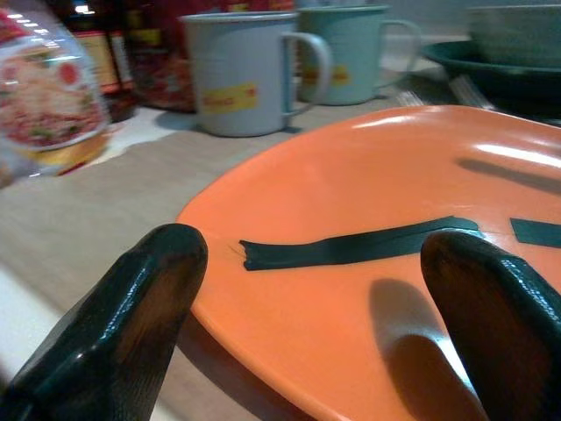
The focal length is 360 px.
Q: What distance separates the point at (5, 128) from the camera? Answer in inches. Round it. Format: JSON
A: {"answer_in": 8}
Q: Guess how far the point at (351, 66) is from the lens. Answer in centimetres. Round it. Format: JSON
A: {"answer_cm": 32}
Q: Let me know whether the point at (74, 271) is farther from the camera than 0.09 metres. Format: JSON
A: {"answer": true}
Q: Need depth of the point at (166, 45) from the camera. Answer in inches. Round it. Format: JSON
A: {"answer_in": 12}
